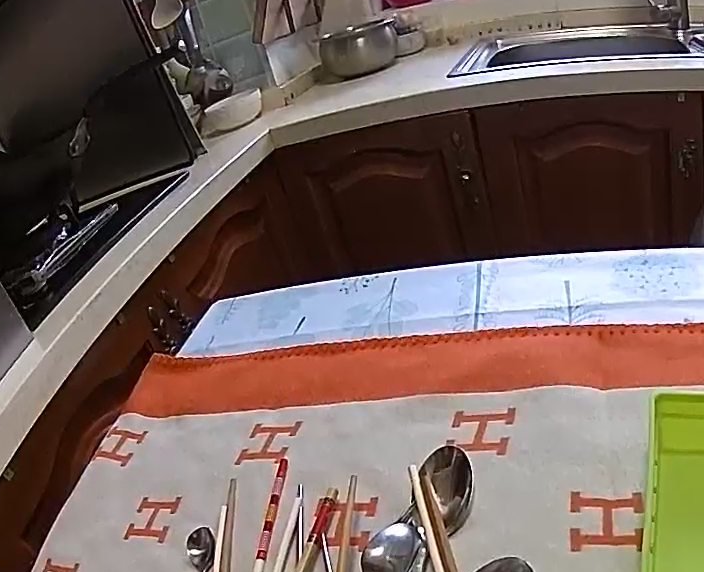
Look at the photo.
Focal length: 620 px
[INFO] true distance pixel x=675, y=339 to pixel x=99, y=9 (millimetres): 920
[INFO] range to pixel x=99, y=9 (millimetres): 842
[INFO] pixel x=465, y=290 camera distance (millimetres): 580
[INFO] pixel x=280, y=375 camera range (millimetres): 541
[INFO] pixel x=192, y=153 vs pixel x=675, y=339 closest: pixel x=675, y=339
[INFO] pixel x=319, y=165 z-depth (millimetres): 1048
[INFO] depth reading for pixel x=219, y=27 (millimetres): 1127
